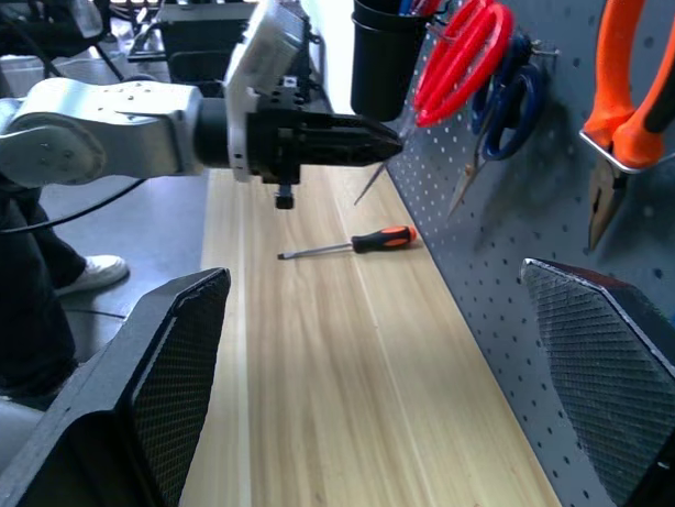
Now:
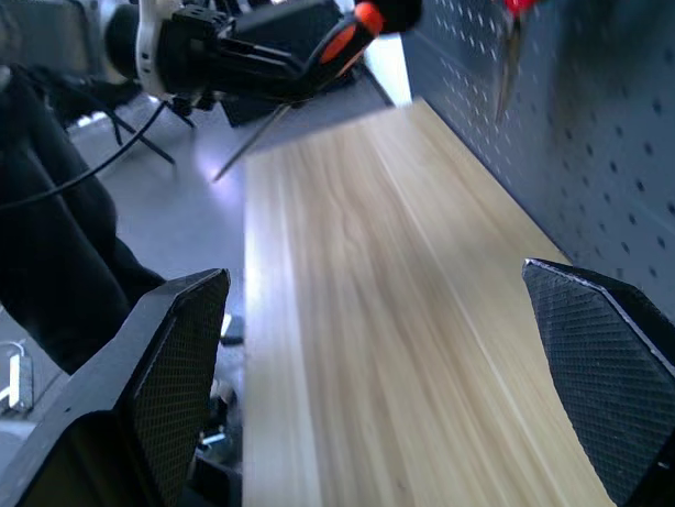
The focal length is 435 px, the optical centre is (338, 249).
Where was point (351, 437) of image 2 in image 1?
[282, 452]
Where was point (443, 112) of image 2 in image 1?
[396, 179]
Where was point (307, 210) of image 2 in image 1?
[265, 240]
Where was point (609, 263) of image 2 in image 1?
[501, 346]
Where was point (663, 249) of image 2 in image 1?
[539, 347]
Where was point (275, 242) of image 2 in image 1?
[231, 264]
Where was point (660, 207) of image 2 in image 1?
hidden
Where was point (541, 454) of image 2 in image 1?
[428, 485]
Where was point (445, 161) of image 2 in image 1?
[391, 225]
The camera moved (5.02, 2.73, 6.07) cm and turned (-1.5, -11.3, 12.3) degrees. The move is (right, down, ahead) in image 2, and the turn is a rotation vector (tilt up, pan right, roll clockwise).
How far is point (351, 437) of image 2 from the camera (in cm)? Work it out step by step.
Match in image 1: (282, 452)
Lens distortion: small
Corrected for the turn = (282, 452) rotated by (1.5, 11.3, -12.3) degrees = (411, 437)
Shift in x = 411 - 351 = 60 px
Pixels from centre = 411 - 338 = 73 px
Depth = (focal length * move right - pixels from centre * move ahead) / shift = (435 * 5.02 - 73 * 6.07) / 60 = (2183.7 - 443.11) / 60 = 1740.59 / 60 = 29.0 cm
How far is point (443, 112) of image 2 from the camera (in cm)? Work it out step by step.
Match in image 1: (396, 179)
Lens distortion: small
Corrected for the turn = (396, 179) rotated by (1.5, 11.3, -12.3) degrees = (468, 143)
Shift in y = 143 - 112 = 31 px
Pixels from centre = 143 - 249 = -106 px
Depth = (focal length * move down - pixels from centre * move ahead) / shift = (435 * 2.73 - (-106) * 6.07) / 31 = (1187.55 - (-643.42)) / 31 = 1830.97 / 31 = 59.1 cm
